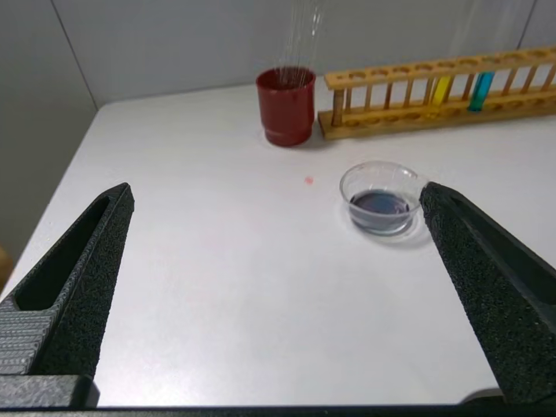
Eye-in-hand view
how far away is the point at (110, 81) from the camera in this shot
Approximately 0.690 metres.
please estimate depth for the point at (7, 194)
Approximately 0.858 metres.
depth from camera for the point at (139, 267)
Approximately 0.396 metres.
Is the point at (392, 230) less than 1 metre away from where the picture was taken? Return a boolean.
True
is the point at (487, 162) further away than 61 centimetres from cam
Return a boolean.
False
